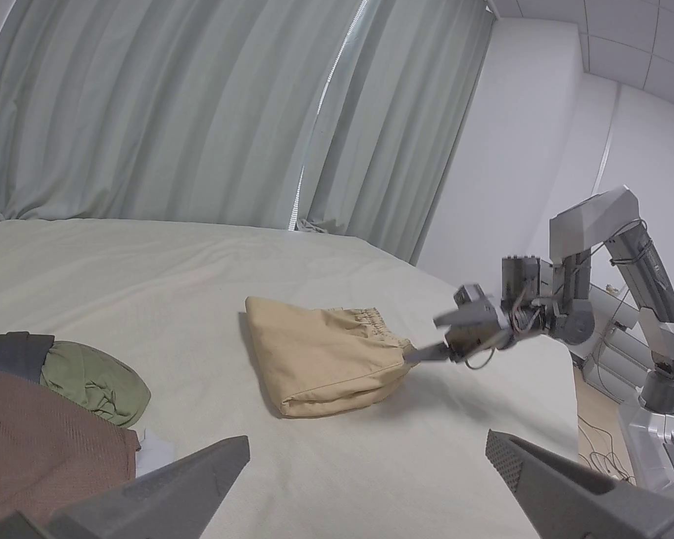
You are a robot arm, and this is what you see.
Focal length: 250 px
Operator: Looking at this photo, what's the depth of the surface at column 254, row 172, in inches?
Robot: The depth is 47.5 inches.
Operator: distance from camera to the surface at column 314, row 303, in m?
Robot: 0.592 metres, roughly.
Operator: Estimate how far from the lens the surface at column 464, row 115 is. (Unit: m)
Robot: That's 1.962 metres.
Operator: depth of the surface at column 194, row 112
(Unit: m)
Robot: It's 0.917 metres away.
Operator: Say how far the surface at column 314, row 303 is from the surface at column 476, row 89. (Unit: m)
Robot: 2.526 metres or so.
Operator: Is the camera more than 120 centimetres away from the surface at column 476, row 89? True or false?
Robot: true
